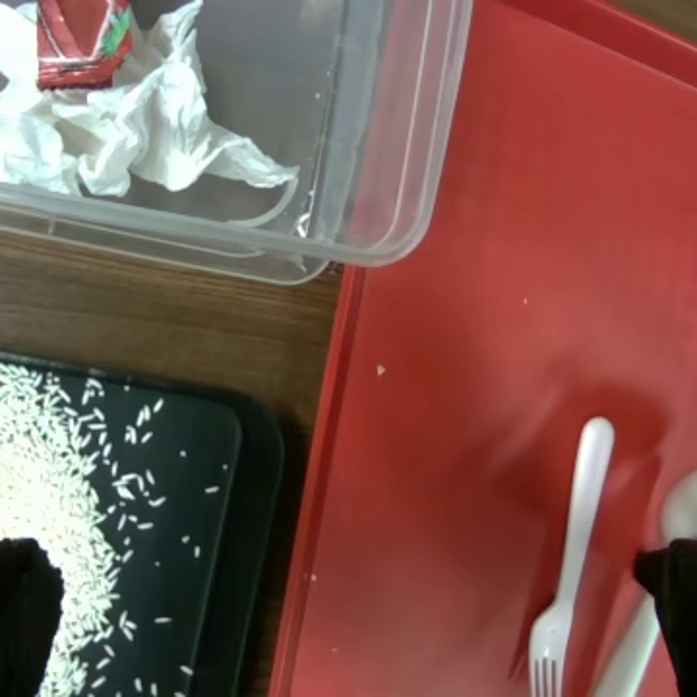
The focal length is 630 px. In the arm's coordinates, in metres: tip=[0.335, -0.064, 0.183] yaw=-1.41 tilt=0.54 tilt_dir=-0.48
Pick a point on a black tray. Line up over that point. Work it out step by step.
Black tray: at (217, 426)
Going straight down, the gripper lands at: (209, 413)
Offset right in the image ≈ 0.003 m
Offset up in the image ≈ -0.006 m
Image right, in the arm's axes = (cos(yaw), sin(yaw)) = (cos(-1.41), sin(-1.41)) = (0.160, -0.987)
Image up, in the arm's axes = (-sin(yaw), cos(yaw)) = (0.987, 0.160)
Move = offset right × image right + offset up × image up = 0.003 × (0.160, -0.987) + (-0.006) × (0.987, 0.160) = (-0.005, -0.004) m
New position = tip + move = (0.335, -0.064) + (-0.005, -0.004) = (0.330, -0.068) m
Length of the move = √((-0.005)² + (-0.004)²) = 0.006 m
Lined up before the move (within 0.02 m)? 0.006 < 0.02, so yes
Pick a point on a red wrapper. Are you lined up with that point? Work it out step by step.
Red wrapper: at (90, 66)
Going straight down, the gripper lands at: (209, 413)
Offset right in the image ≈ -0.045 m
Offset up in the image ≈ 0.121 m
Image right, in the arm's axes = (cos(yaw), sin(yaw)) = (cos(-1.41), sin(-1.41)) = (0.160, -0.987)
Image up, in the arm's axes = (-sin(yaw), cos(yaw)) = (0.987, 0.160)
Move = offset right × image right + offset up × image up = -0.045 × (0.160, -0.987) + 0.121 × (0.987, 0.160) = (0.112, 0.064) m
New position = tip + move = (0.335, -0.064) + (0.112, 0.064) = (0.447, 0.000) m
Length of the move = √(0.112² + 0.064²) = 0.129 m
Lined up (within 0.02 m)? 0.129 ≥ 0.02, so no
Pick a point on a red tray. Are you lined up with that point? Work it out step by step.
Red tray: at (597, 293)
Going straight down, the gripper lands at: (209, 413)
Offset right in the image ≈ 0.208 m
Offset up in the image ≈ 0.059 m
Image right, in the arm's axes = (cos(yaw), sin(yaw)) = (cos(-1.41), sin(-1.41)) = (0.160, -0.987)
Image up, in the arm's axes = (-sin(yaw), cos(yaw)) = (0.987, 0.160)
Move = offset right × image right + offset up × image up = 0.208 × (0.160, -0.987) + 0.059 × (0.987, 0.160) = (0.092, -0.196) m
New position = tip + move = (0.335, -0.064) + (0.092, -0.196) = (0.427, -0.260) m
Length of the move = √(0.092² + (-0.196)²) = 0.217 m
Lined up (within 0.02 m)? 0.217 ≥ 0.02, so no
